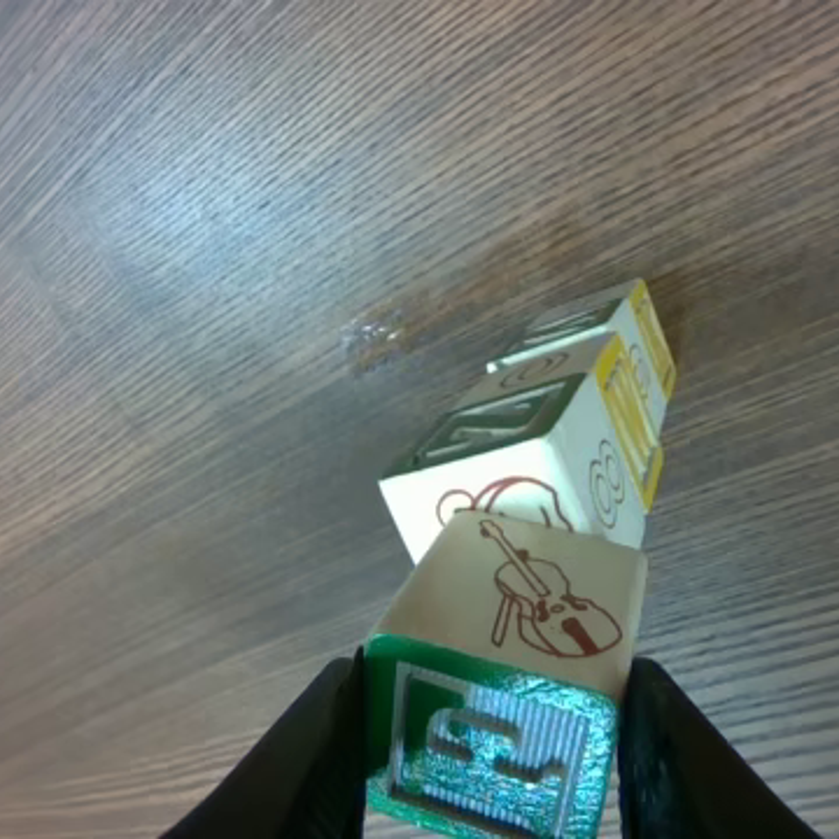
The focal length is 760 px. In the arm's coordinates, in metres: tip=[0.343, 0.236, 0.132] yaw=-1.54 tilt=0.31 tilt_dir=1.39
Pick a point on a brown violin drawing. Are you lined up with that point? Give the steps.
Brown violin drawing: at (567, 628)
Going straight down, the gripper lands at: (494, 694)
Offset right in the image: about 0.008 m
Offset up in the image: about 0.009 m
Image right, in the arm's axes = (cos(yaw), sin(yaw)) = (cos(-1.54), sin(-1.54)) = (0.031, -1.000)
Image up, in the arm's axes = (-sin(yaw), cos(yaw)) = (1.000, 0.031)
Move = offset right * image right + offset up * image up = 0.008 * (0.031, -1.000) + 0.009 * (1.000, 0.031) = (0.009, -0.008) m
Target = tip + move = (0.343, 0.236) + (0.009, -0.008) = (0.352, 0.228) m
Length of the move = sqrt(0.009^2 + (-0.008)^2) = 0.012 m
Lined up (within 0.02 m)? 0.012 < 0.02, so yes
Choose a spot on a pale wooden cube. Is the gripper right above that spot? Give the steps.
Pale wooden cube: at (541, 453)
Going straight down, the gripper lands at: (494, 694)
Offset right in the image: about 0.000 m
Offset up in the image: about 0.023 m
Image right, in the arm's axes = (cos(yaw), sin(yaw)) = (cos(-1.54), sin(-1.54)) = (0.031, -1.000)
Image up, in the arm's axes = (-sin(yaw), cos(yaw)) = (1.000, 0.031)
Move = offset right * image right + offset up * image up = 0.000 * (0.031, -1.000) + 0.023 * (1.000, 0.031) = (0.023, 0.001) m
Target = tip + move = (0.343, 0.236) + (0.023, 0.001) = (0.366, 0.237) m
Length of the move = sqrt(0.023^2 + 0.001^2) = 0.023 m
Lined up (within 0.02 m)? 0.023 >= 0.02, so no
